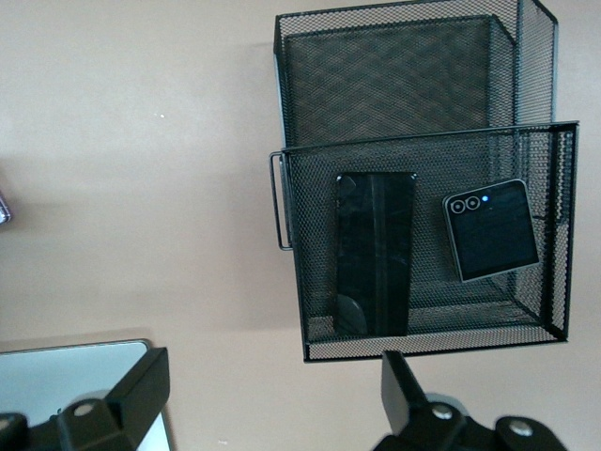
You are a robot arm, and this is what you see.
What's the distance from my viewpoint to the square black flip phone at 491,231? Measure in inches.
Close to 12.8 inches.
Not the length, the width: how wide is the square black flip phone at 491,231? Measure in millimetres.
roughly 72 millimetres
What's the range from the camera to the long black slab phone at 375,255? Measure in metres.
0.332 metres, roughly.
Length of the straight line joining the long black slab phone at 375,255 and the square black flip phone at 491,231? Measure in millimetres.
107 millimetres
